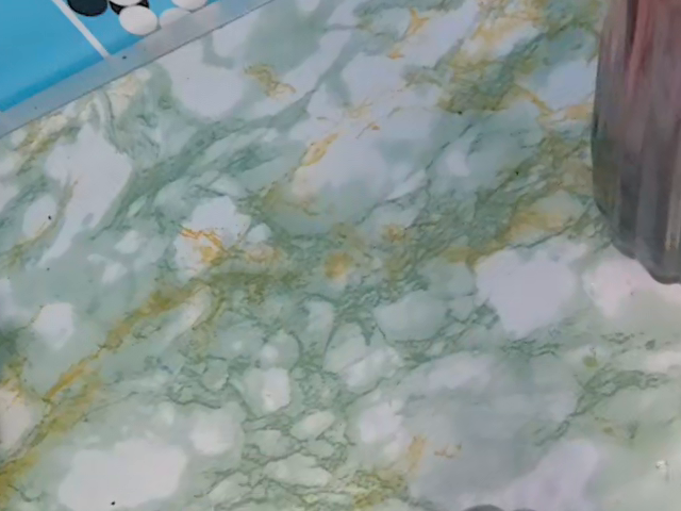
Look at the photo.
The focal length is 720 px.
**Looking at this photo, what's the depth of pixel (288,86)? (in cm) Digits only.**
43

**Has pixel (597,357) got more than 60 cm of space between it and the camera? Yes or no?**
No

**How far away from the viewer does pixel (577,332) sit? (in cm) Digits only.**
32

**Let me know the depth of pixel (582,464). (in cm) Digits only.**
30

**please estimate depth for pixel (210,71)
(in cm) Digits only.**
46

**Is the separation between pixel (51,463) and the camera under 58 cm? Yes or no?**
Yes

